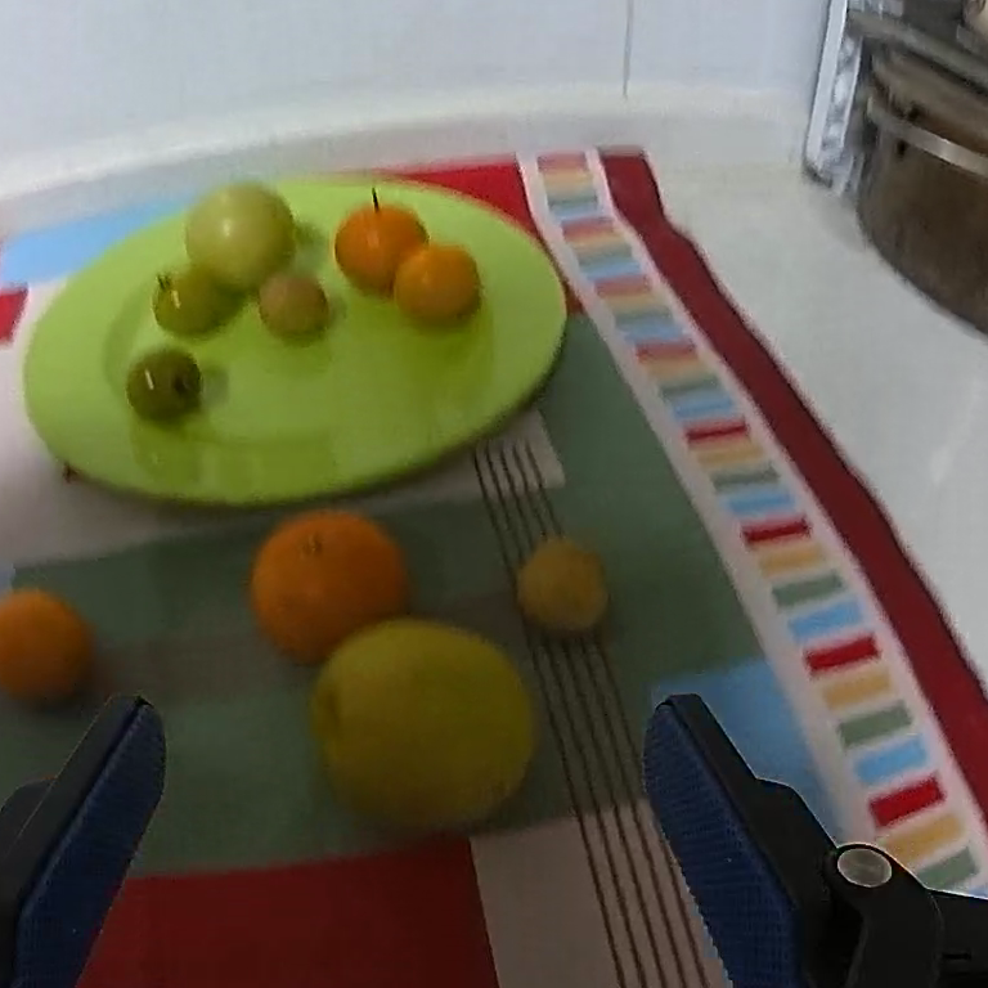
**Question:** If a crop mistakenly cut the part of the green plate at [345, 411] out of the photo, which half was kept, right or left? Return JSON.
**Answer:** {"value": "right"}

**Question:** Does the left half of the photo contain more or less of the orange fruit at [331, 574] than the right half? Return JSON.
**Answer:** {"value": "more"}

